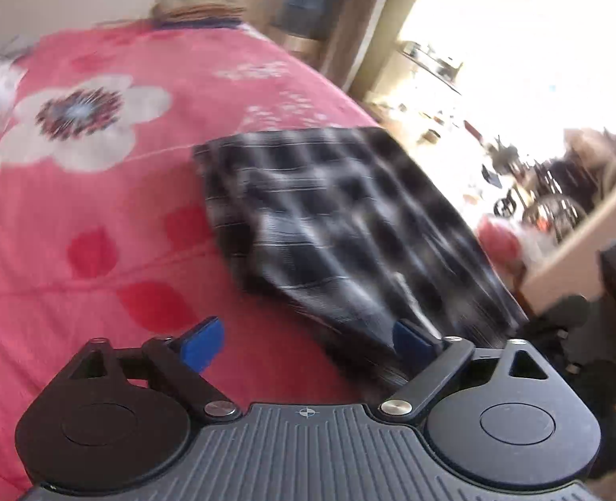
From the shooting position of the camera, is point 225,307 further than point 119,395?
Yes

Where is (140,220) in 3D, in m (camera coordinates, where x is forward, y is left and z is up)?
(0.210, 0.134, 0.024)

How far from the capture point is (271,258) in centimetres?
20.1

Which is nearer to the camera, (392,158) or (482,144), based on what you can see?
(392,158)

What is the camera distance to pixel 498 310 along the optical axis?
261 mm

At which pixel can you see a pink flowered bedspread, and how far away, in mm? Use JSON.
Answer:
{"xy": [108, 213], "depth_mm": 201}

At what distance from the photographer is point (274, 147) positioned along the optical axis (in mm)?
285

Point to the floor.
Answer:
[425, 164]

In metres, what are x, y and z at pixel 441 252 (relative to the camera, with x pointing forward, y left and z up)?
(0.287, -0.139, -0.002)

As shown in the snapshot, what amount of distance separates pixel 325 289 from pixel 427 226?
0.543 feet

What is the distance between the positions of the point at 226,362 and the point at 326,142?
0.261 metres

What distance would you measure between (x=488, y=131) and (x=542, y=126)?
23.58 inches

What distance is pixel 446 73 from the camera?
4.851ft

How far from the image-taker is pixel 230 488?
4.1cm

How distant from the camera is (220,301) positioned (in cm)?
19.9

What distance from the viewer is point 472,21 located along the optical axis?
4.993 feet

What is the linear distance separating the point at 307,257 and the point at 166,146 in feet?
0.624

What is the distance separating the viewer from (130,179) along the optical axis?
8.96 inches

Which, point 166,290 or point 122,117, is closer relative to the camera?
point 166,290

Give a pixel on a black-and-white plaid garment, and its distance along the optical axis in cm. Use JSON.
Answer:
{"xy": [339, 229], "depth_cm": 25.2}
